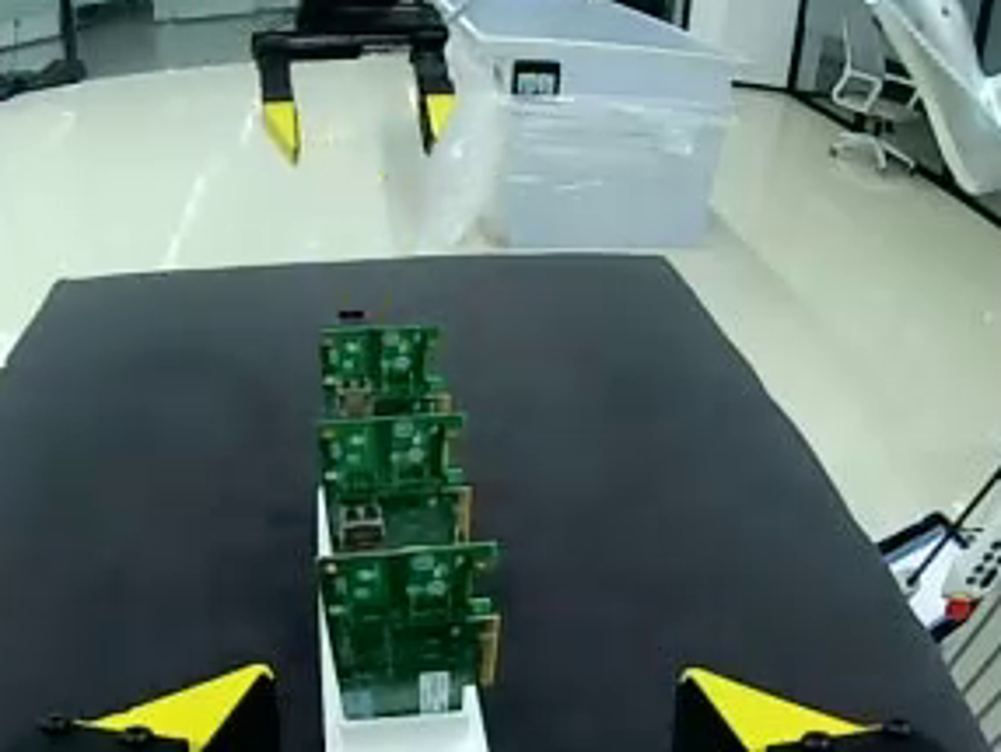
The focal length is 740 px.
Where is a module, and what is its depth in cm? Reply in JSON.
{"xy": [407, 613], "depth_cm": 27.6}
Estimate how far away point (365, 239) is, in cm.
268.5
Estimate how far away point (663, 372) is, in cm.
63.9
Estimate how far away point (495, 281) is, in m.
0.76
